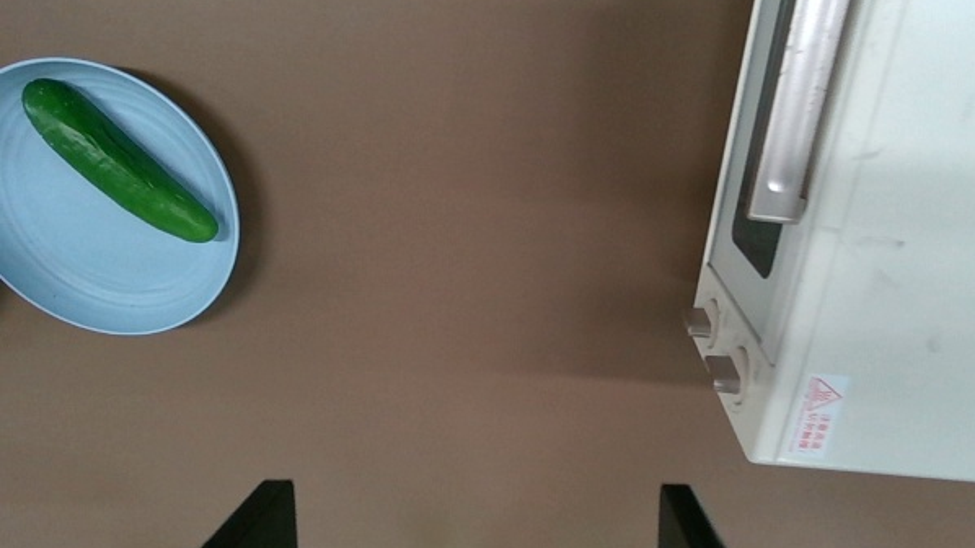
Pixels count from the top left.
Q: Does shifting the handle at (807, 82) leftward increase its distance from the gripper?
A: nope
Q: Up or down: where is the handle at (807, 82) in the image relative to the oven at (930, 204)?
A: up
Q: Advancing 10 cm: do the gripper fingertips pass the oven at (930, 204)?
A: nope
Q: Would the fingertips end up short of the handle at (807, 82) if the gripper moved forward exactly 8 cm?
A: yep
